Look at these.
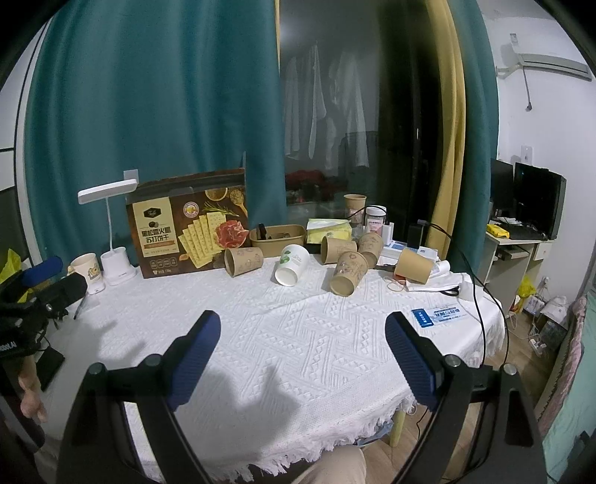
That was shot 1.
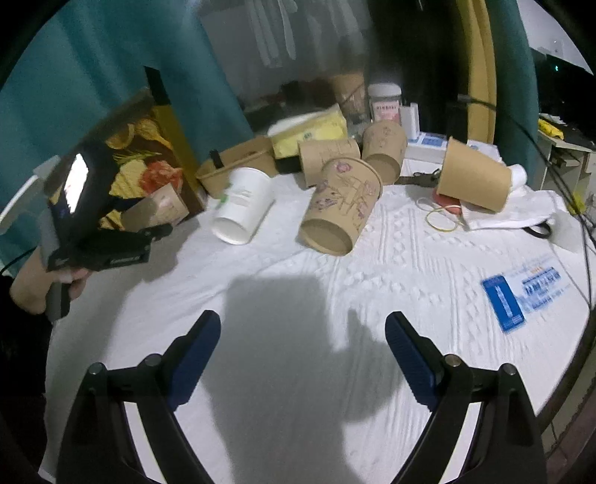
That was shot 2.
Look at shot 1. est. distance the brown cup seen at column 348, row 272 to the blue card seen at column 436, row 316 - 21.1 centimeters
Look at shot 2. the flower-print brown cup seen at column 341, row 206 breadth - 6.0 centimeters
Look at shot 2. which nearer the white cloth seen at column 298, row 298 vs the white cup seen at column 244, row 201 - the white cloth
